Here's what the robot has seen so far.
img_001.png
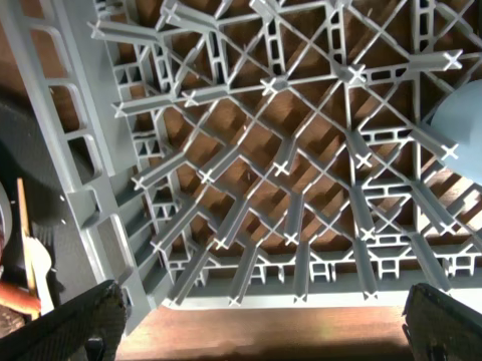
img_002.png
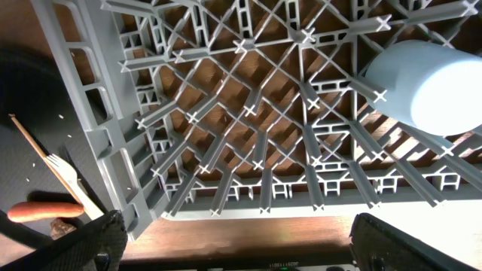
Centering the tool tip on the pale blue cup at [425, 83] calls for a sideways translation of 13.3cm right.
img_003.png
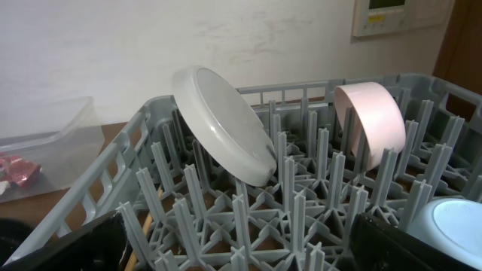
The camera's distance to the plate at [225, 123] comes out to 26.7cm.
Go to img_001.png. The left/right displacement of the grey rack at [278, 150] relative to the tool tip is 1.1cm right.
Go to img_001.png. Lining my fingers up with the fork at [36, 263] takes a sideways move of 28.1cm left.
